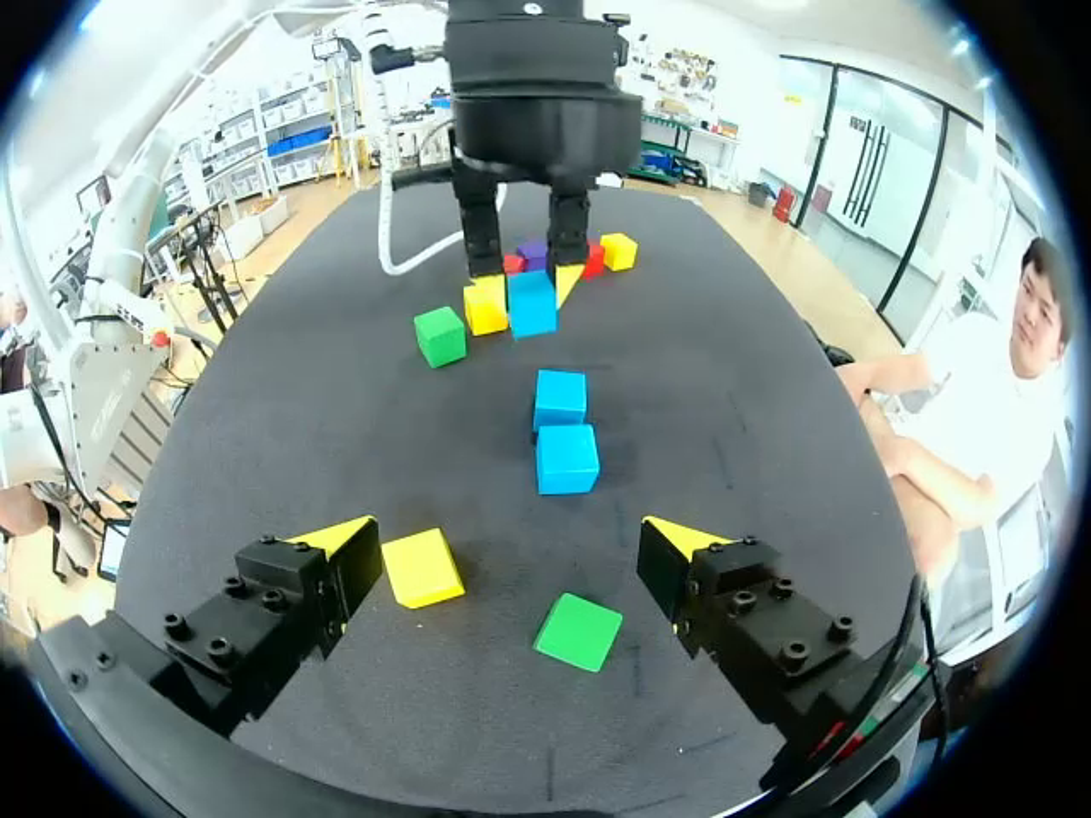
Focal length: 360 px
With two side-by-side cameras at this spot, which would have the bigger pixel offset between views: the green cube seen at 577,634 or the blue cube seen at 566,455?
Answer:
The green cube
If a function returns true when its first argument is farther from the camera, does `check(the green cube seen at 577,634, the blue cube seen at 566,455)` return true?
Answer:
No
